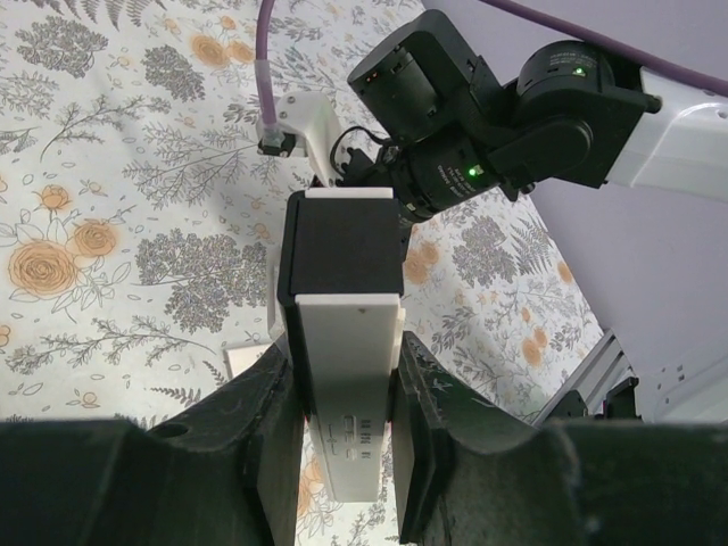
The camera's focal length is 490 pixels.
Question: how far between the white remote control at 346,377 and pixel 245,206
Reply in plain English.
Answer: I'd say 0.370 m.

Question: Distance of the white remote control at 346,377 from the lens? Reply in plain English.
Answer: I'd say 0.107 m.

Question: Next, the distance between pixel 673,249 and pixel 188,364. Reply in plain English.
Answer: Around 0.720 m, point to point.

